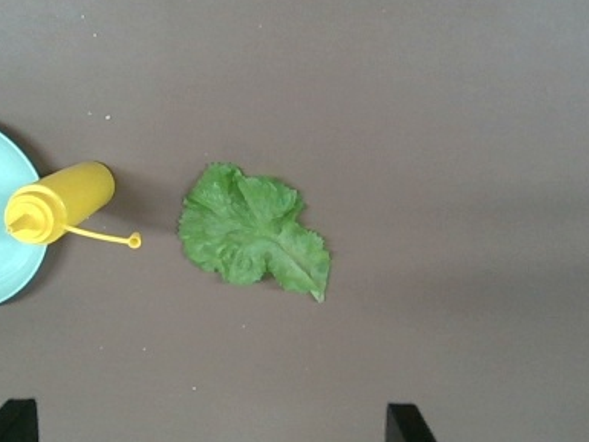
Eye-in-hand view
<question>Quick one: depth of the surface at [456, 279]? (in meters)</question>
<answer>0.601 meters.</answer>
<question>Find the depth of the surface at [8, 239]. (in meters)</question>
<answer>0.575 meters.</answer>
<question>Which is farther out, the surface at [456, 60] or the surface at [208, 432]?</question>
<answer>The surface at [208, 432].</answer>
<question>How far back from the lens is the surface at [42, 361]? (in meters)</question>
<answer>0.616 meters.</answer>
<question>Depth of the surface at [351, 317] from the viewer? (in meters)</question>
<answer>0.610 meters.</answer>
